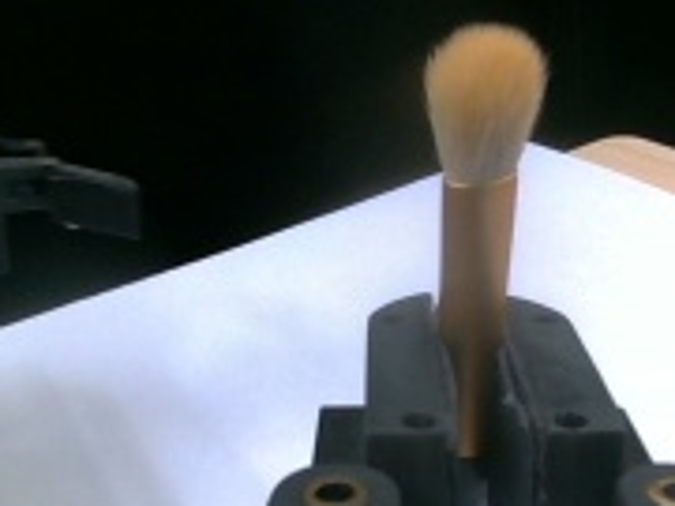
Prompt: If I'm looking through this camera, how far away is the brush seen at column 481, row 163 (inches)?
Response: 3.4 inches or so.

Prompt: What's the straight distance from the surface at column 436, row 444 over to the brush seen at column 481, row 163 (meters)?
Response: Around 0.030 meters, point to point.

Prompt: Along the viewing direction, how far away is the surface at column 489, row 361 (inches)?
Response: Looks like 3.7 inches.

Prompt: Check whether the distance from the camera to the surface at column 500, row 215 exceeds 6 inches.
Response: no

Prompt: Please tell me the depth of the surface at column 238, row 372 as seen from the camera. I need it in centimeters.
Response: Its depth is about 43.2 centimeters.

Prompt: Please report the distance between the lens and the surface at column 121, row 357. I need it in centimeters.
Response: Somewhere near 46.6 centimeters.

